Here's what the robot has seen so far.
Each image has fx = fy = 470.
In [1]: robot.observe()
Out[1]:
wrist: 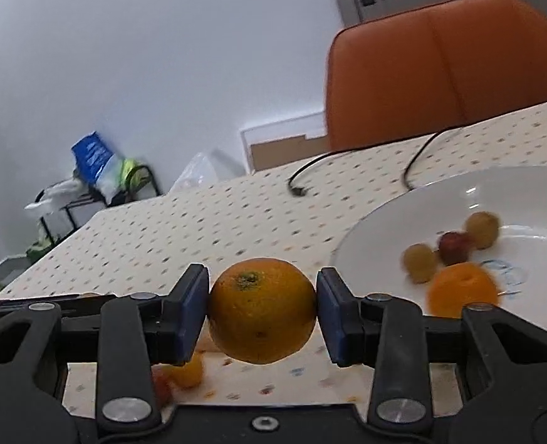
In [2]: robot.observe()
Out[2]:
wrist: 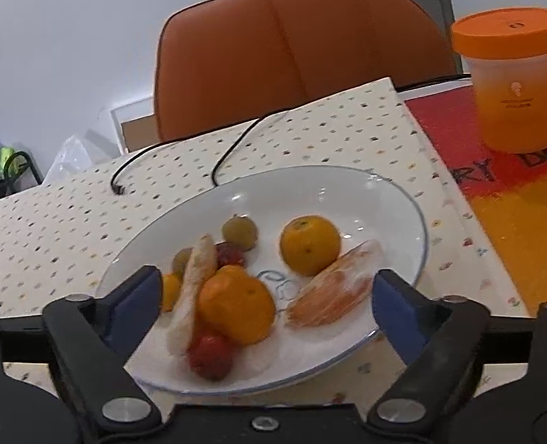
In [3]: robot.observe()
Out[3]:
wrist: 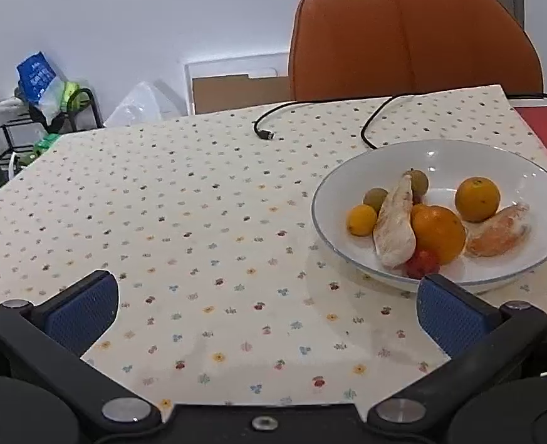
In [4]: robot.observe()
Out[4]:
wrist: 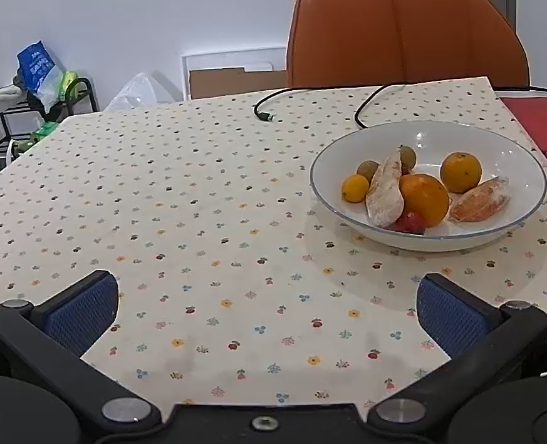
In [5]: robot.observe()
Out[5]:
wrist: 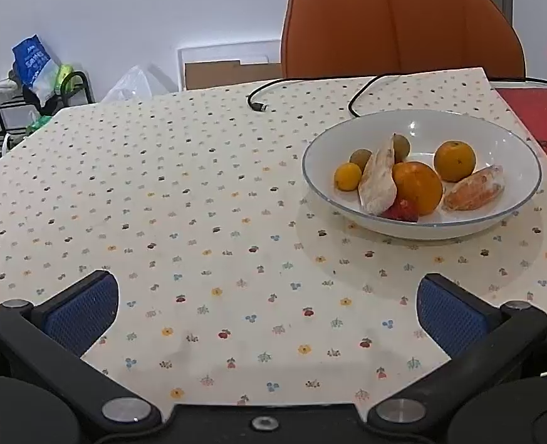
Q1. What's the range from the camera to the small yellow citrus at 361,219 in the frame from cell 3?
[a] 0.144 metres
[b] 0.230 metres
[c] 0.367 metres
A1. [c] 0.367 metres

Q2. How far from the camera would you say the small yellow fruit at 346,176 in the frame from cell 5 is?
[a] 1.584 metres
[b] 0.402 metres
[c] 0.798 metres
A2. [b] 0.402 metres

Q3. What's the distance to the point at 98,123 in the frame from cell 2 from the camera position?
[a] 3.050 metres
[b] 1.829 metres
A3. [b] 1.829 metres

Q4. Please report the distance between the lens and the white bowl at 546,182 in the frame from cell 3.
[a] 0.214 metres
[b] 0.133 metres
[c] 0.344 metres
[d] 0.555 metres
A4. [c] 0.344 metres

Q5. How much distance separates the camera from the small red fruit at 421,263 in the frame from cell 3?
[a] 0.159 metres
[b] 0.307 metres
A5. [b] 0.307 metres

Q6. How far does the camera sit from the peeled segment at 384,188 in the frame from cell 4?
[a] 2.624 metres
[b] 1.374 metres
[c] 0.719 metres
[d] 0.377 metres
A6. [d] 0.377 metres

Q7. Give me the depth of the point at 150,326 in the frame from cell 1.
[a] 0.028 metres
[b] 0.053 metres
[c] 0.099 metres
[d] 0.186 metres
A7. [c] 0.099 metres

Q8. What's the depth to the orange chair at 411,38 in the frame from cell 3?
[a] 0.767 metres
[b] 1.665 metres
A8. [a] 0.767 metres

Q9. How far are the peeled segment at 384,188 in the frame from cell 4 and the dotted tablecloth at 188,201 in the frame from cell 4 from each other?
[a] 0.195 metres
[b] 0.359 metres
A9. [a] 0.195 metres

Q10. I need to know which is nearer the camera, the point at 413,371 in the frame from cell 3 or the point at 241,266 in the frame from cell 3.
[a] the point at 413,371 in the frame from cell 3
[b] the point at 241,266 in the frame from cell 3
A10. [a] the point at 413,371 in the frame from cell 3

